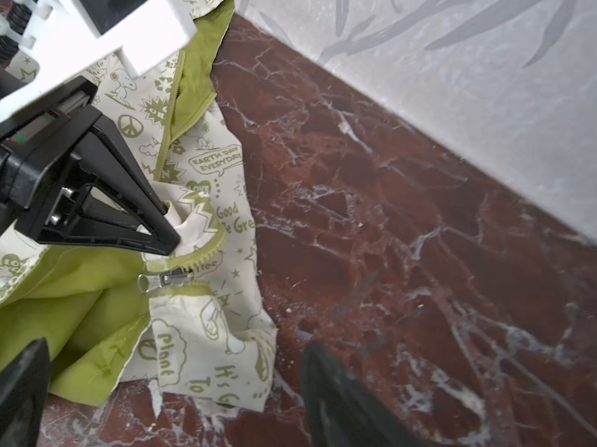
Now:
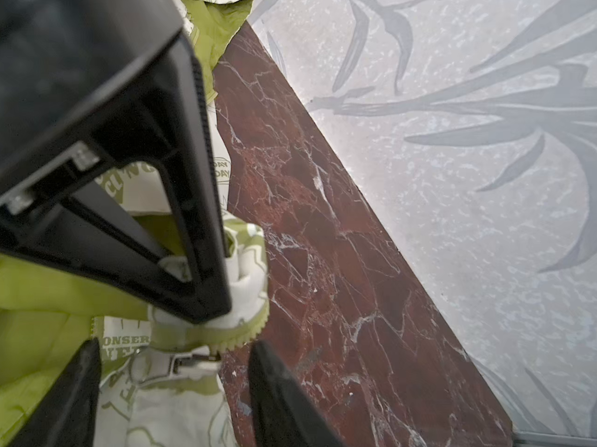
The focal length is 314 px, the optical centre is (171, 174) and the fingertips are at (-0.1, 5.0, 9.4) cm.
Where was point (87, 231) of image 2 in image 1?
[96, 224]
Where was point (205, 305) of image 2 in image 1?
[166, 241]
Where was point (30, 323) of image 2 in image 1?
[119, 301]
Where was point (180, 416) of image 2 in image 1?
[179, 309]
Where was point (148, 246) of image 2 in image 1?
[130, 223]
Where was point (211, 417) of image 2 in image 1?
[201, 308]
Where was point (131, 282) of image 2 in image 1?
[123, 242]
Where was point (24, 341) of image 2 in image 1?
[117, 312]
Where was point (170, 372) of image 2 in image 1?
[162, 284]
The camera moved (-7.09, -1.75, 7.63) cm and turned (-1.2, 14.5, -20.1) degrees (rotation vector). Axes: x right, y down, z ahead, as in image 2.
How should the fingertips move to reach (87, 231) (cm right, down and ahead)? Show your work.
In image 1: (96, 224)
Lens distortion: small
Without the rotation = (96, 224) rotated by (1.2, -14.5, 20.1) degrees = (-7, 176)
Parallax in x = -7 - 87 = -94 px
Pixels from centre = -7 - 171 = -178 px
Depth = (focal length · move right - pixels from centre · move ahead) / parallax = (314 · (-7.09) - (-178) · 7.63) / (-94) = (-2226.26 - (-1358.14)) / (-94) = -868.12 / (-94) = 9.2 cm
Right of the camera = (x - centre x) · depth / focal length = (87 - 171) · 9.2 / 314 = -2.5 cm
Down from the camera = (y - centre y) · depth / focal length = (231 - 174) · 9.2 / 314 = 1.7 cm
Offset = (right, down, depth) - fingertips = (-2.5, 1.7, 9.2) - (-0.1, 5.0, 9.4) = (-2.4, -3.3, -0.2) cm
Between the fingers? no
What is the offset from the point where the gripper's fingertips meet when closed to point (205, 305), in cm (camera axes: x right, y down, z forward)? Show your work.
In image 1: (166, 241)
Lens distortion: small
Without the rotation = (166, 241) rotated by (1.2, -14.5, 20.1) degrees = (63, 217)
Parallax in x = 63 - 205 = -142 px
Pixels from centre = 63 - 171 = -108 px
Depth = (focal length · move right - pixels from centre · move ahead) / parallax = (314 · (-7.09) - (-108) · 7.63) / (-142) = (-2226.26 - (-824.04)) / (-142) = -1402.22 / (-142) = 9.9 cm
Right of the camera ≈ 1.1 cm
Down from the camera ≈ 3.9 cm
Offset = (right, down, depth) - fingertips = (1.1, 3.9, 9.9) - (-0.1, 5.0, 9.4) = (1.2, -1.1, 0.5) cm
Between the fingers? maybe
